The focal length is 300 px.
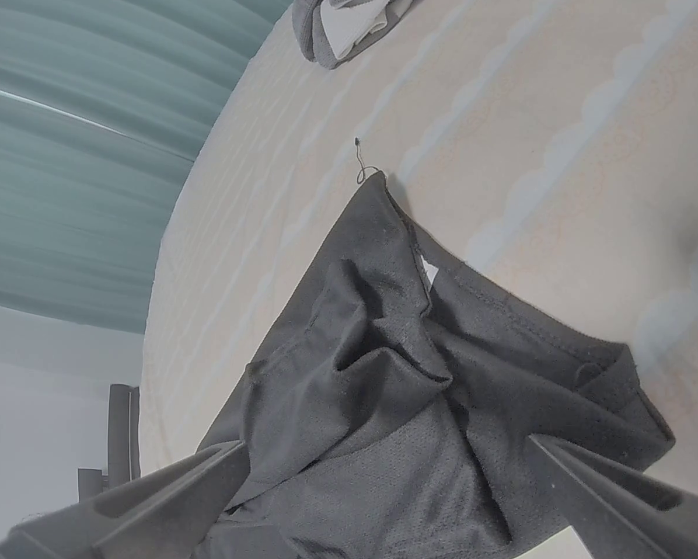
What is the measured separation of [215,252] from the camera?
0.467m

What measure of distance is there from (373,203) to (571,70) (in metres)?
0.129

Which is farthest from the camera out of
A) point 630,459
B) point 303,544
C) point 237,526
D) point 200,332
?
point 200,332

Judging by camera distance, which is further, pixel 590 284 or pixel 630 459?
pixel 590 284

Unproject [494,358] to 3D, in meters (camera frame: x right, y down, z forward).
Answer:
(0.056, 0.030, 0.106)

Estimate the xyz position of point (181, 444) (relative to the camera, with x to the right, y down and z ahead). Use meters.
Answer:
(-0.283, 0.267, 0.429)

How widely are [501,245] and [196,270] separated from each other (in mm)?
550

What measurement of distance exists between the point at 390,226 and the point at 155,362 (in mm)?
843

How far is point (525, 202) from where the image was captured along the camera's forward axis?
0.119 meters

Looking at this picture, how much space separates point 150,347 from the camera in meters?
0.902

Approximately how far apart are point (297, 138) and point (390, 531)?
1.183 feet

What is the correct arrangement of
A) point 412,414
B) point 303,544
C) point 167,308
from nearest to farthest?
point 412,414, point 303,544, point 167,308

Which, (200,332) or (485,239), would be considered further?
(200,332)

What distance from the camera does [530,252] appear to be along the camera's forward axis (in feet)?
0.369

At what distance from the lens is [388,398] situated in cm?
12.8

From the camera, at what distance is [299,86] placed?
39.4 cm

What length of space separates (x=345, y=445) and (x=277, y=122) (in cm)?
42.5

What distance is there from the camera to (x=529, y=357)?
10.1 centimetres

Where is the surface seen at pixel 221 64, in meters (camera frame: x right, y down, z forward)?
(-0.604, -0.986, 1.187)

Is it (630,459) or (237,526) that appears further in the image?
(237,526)

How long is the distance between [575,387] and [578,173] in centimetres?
8.6

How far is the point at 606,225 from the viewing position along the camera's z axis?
0.090 metres

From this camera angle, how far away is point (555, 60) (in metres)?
0.116
